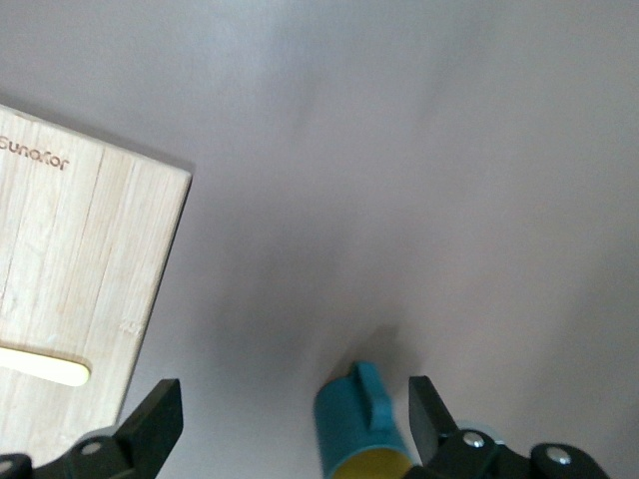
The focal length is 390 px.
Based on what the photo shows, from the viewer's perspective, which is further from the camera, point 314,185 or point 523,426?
point 523,426

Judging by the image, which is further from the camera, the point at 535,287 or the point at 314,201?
the point at 535,287

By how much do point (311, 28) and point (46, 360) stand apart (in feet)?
1.134

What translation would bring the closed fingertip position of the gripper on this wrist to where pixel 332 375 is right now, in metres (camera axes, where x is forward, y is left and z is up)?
(0.229, -0.022, -0.077)

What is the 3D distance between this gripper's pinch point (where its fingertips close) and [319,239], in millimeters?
195

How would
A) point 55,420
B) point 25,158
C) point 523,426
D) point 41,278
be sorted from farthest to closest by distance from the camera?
1. point 523,426
2. point 55,420
3. point 41,278
4. point 25,158

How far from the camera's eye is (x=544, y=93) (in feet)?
1.103

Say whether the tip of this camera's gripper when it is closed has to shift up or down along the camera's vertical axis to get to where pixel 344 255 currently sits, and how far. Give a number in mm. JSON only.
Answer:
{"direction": "up", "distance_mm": 46}

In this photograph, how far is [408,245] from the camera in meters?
0.364

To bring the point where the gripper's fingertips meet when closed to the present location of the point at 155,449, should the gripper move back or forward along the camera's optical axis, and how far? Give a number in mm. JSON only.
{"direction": "back", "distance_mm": 37}

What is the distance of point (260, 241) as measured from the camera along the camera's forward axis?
1.119 ft

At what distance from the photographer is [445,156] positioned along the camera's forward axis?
0.342 m

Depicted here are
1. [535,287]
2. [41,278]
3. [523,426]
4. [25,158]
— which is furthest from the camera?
[523,426]

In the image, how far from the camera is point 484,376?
42.2 cm

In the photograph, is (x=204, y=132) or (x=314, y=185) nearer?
(x=204, y=132)

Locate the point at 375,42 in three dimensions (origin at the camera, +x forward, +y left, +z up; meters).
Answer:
(0.304, -0.043, 0.158)

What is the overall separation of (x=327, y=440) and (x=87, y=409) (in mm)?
217

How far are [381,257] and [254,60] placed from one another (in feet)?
0.659

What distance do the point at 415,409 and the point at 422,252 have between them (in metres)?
0.244

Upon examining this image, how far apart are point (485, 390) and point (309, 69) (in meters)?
0.379

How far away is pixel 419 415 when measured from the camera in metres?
0.130

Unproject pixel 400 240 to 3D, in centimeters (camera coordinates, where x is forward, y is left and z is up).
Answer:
(36.1, -7.4, 0.0)

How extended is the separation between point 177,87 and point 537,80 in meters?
0.301

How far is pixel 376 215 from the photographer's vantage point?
1.147 feet

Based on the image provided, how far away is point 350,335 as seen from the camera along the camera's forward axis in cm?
38.2

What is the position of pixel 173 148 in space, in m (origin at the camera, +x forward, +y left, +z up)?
(0.307, 0.119, 0.074)

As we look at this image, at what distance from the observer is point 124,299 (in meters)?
0.320
